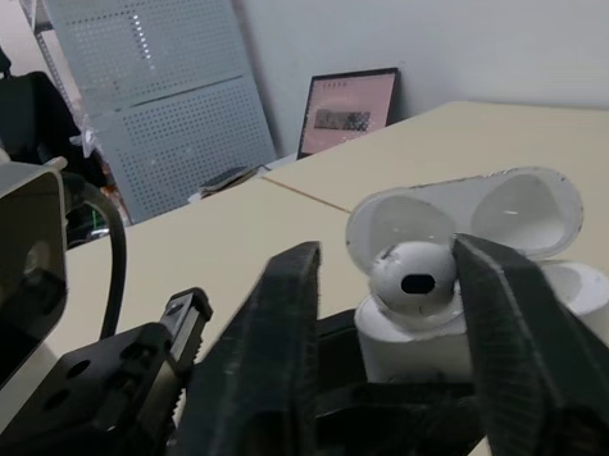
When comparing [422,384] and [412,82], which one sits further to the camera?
[412,82]

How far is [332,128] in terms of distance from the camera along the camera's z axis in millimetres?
1048

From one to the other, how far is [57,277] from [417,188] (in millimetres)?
92

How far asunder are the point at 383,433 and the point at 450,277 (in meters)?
0.034

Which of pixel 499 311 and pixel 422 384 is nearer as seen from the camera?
pixel 499 311

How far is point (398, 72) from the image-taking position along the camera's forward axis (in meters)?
0.908

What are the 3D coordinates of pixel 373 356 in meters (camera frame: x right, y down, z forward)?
(0.015, 0.027, 0.107)

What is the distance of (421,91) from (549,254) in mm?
836

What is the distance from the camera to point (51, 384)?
122 millimetres

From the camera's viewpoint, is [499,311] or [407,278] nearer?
[499,311]

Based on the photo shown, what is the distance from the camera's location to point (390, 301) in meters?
0.095

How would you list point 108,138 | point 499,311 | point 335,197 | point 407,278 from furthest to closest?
1. point 108,138
2. point 335,197
3. point 407,278
4. point 499,311

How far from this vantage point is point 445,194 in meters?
0.107

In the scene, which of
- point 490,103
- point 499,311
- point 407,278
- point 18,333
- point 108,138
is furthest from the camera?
point 108,138

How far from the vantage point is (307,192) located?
0.625 m

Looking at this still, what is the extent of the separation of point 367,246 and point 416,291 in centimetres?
1.7

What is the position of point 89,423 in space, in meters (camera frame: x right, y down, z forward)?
(-0.042, 0.039, 0.104)

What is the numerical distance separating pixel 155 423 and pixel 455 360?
7.0 cm

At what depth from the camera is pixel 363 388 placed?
0.340 feet

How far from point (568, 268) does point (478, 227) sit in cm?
2.2

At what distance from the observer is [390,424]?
99 millimetres

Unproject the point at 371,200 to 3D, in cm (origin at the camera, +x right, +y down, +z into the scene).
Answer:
(1.4, -0.6, 10.6)

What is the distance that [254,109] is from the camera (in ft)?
4.564
